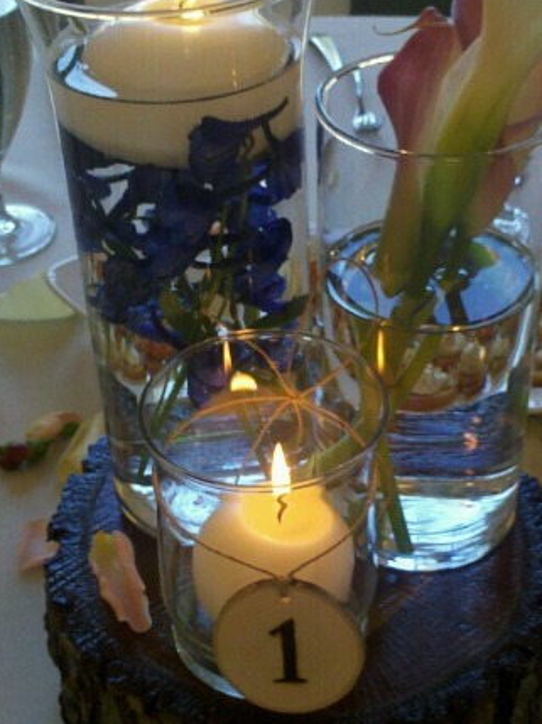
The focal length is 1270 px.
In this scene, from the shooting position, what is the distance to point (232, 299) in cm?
64

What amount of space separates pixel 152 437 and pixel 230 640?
3.9 inches

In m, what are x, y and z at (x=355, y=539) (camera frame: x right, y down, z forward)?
(0.04, 0.09, 0.61)

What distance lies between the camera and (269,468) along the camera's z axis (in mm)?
632

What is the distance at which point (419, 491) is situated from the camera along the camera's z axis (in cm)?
69

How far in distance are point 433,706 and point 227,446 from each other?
0.54ft

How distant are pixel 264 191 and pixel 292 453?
132 millimetres

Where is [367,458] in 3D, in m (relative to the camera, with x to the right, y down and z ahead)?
(0.04, 0.04, 0.57)

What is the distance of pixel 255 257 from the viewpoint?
2.05 ft

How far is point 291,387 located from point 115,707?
0.18 metres

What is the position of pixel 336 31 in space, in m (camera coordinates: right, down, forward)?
(0.07, -0.36, 1.39)

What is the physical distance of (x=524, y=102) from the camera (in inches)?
21.6

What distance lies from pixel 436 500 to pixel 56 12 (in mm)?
315

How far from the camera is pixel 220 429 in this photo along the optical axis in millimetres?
646

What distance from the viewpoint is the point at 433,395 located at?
668 millimetres

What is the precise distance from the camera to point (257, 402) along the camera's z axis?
630mm

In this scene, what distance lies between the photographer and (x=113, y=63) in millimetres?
595

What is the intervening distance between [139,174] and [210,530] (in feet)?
0.55
